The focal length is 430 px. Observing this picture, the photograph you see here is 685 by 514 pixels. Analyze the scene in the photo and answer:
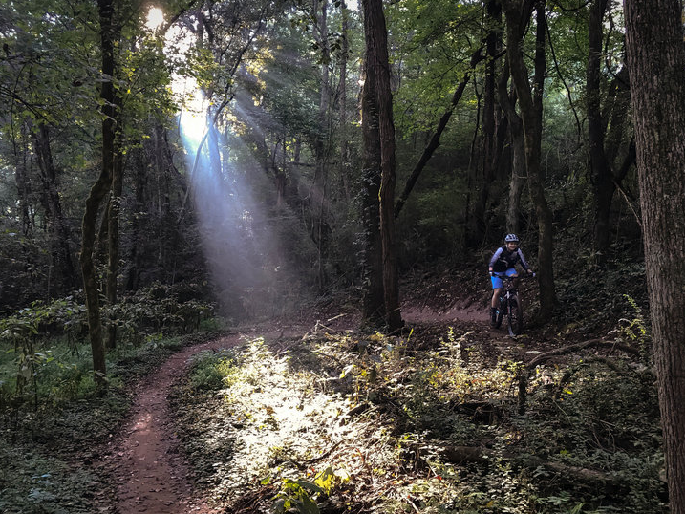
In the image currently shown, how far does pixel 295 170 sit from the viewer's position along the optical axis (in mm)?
31819

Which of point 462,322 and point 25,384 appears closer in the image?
point 25,384

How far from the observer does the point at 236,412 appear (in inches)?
280

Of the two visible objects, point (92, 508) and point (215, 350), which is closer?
point (92, 508)

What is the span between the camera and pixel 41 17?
31.0ft

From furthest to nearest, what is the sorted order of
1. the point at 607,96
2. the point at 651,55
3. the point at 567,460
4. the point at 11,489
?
1. the point at 607,96
2. the point at 11,489
3. the point at 567,460
4. the point at 651,55

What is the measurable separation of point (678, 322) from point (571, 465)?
68.5 inches

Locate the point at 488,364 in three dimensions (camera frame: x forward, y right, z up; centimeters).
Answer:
(742, 252, -186)

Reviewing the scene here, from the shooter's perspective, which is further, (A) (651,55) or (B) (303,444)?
(B) (303,444)

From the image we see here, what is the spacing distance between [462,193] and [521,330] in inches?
357

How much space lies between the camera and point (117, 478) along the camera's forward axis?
5.52 metres

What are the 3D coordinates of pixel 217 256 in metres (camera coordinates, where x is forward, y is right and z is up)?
(26.30, -7.56, 0.01)

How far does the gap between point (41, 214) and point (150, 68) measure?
1640 cm

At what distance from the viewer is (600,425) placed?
4521 millimetres

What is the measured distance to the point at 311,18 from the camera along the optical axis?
5.50m

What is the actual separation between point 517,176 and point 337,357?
818cm

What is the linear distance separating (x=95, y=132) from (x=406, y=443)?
14.6 meters

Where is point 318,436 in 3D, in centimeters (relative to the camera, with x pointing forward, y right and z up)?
(541, -30, -225)

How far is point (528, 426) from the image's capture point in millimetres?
4396

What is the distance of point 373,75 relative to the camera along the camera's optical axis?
10833 mm

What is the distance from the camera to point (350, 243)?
21.6 meters

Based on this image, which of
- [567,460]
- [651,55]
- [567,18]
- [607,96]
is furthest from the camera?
[567,18]

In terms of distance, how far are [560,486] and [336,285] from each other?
1843 cm
